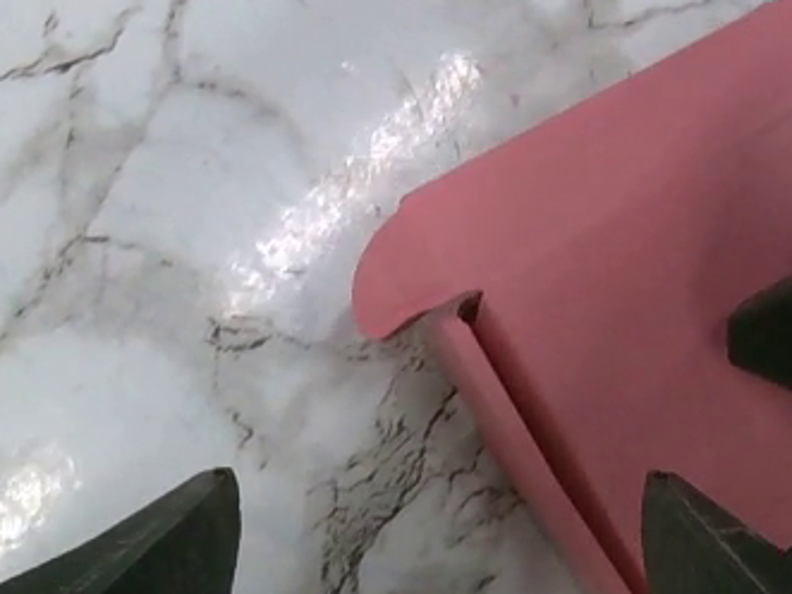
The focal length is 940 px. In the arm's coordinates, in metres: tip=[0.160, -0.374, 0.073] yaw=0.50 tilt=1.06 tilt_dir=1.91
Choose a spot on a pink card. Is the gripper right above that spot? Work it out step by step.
Pink card: pixel (575, 264)
Where the gripper would land: (380, 506)
Offset right in the picture ~ 0.034 m
Offset up in the picture ~ 0.048 m
Picture right, in the arm's axes = (cos(yaw), sin(yaw)) = (cos(0.50), sin(0.50)) = (0.878, 0.479)
Picture up, in the arm's axes = (-sin(yaw), cos(yaw)) = (-0.479, 0.878)
Move = offset right * picture right + offset up * picture up = 0.034 * (0.878, 0.479) + 0.048 * (-0.479, 0.878) = (0.007, 0.058) m
Target = tip + move = (0.160, -0.374) + (0.007, 0.058) = (0.167, -0.316) m
Length of the move = sqrt(0.007**2 + 0.058**2) = 0.058 m
Lined up (within 0.02 m)? 0.058 >= 0.02, so no
